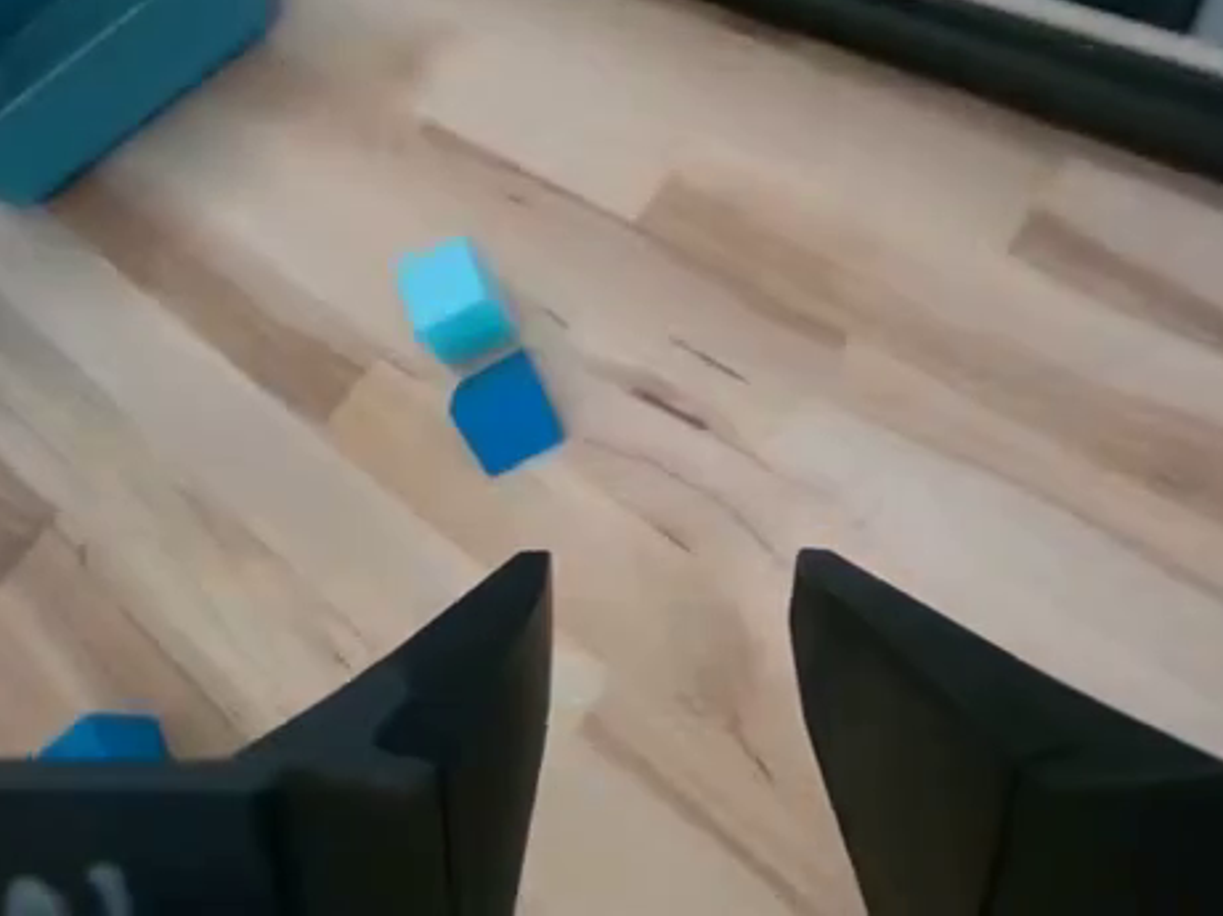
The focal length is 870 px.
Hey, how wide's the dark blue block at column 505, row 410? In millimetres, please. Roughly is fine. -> I'd say 31 millimetres.
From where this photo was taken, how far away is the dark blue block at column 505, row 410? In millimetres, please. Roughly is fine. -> Depth: 295 millimetres.
